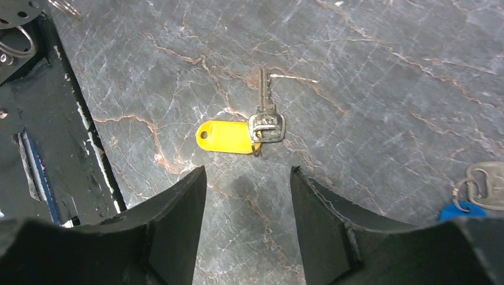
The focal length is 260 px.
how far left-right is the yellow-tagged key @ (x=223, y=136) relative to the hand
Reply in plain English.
Roughly 1.8 centimetres to the left for the yellow-tagged key @ (x=223, y=136).
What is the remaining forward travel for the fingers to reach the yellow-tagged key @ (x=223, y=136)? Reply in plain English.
Estimated 3.6 centimetres.
